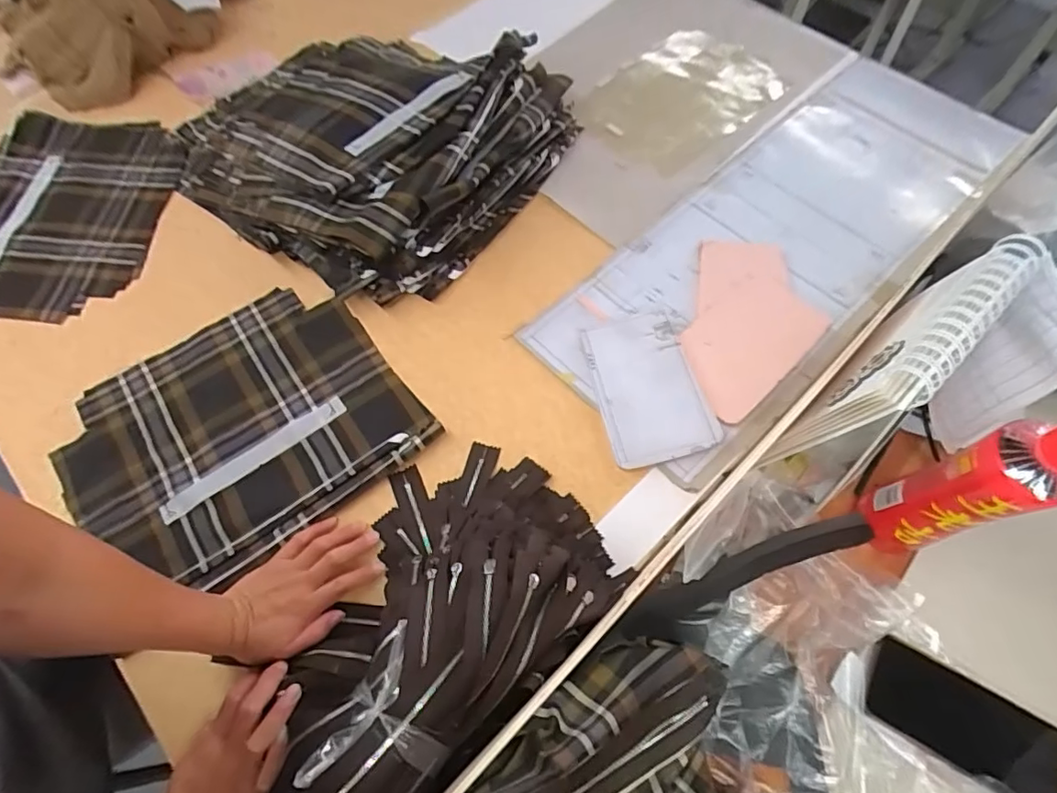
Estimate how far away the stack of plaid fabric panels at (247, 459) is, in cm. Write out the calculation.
Endpoints: (86, 531), (370, 336)
True size ≈ 39.0 cm
Size in pixels = √((370 − 86)² + (531 − 336)²) = 345 px
Focal length ≈ 550 px
Depth = focal length × true size / size in pixels = 550 × 39.0 / 345 = 62.2 cm
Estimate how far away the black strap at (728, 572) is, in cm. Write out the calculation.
Endpoints: (617, 637), (862, 515)
True size ≈ 24.3 cm
Size in pixels = √((862 − 617)² + (637 − 515)²) = 274 px
Depth = focal length × true size / size in pixels = 550 × 24.3 / 274 = 48.8 cm
